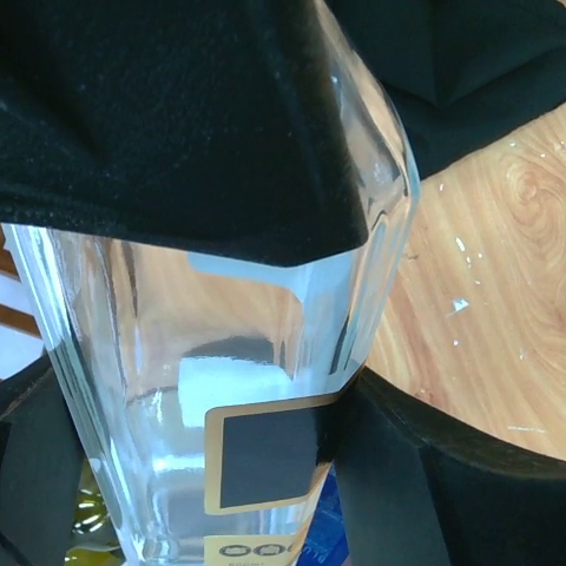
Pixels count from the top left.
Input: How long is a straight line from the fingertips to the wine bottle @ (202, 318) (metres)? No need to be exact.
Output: 0.07
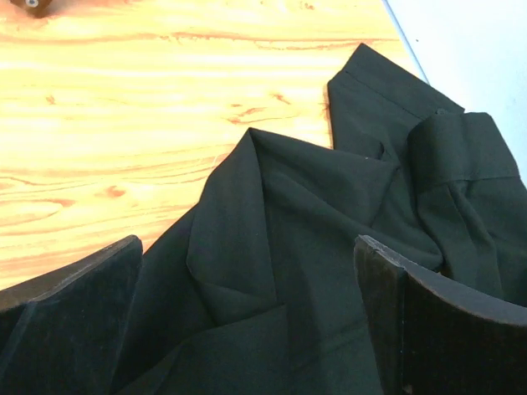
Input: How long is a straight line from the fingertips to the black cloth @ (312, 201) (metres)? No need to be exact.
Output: 0.07
